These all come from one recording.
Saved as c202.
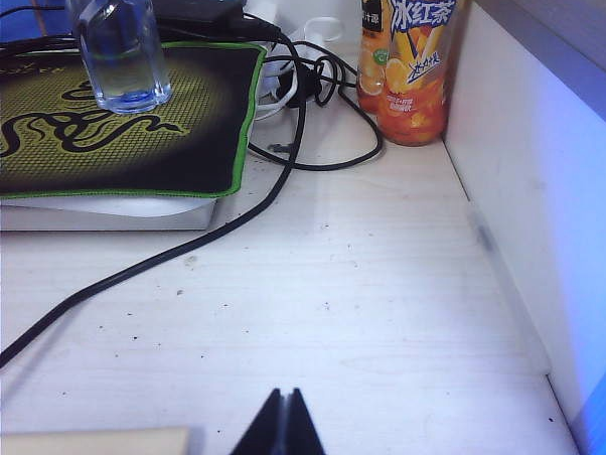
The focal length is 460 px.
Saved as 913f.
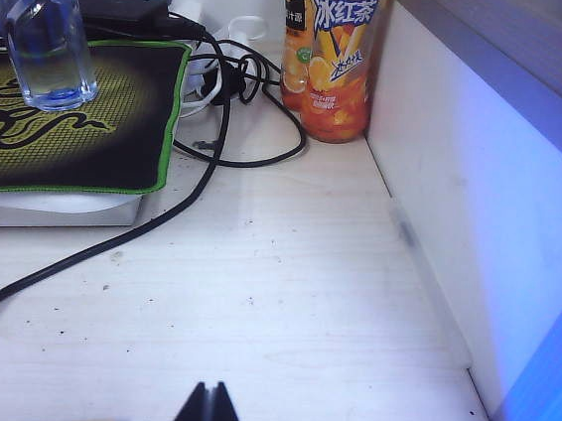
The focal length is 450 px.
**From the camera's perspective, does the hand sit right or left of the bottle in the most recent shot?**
Right

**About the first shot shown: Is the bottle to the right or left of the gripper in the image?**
Left

